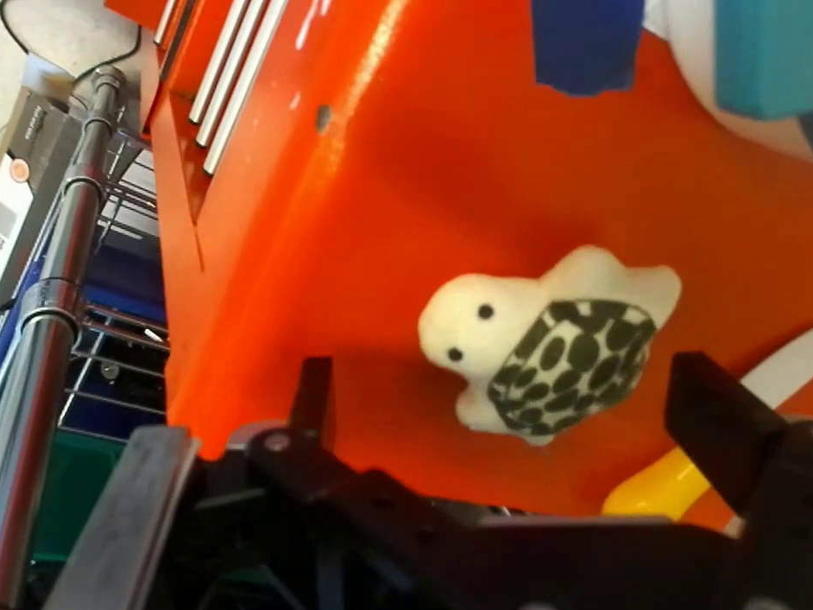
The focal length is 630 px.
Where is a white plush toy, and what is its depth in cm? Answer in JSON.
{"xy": [481, 324], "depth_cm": 17.1}
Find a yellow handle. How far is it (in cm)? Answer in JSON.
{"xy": [654, 487], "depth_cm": 23.3}
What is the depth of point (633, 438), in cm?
22.7
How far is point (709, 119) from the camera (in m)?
0.167
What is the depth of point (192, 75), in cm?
41.7
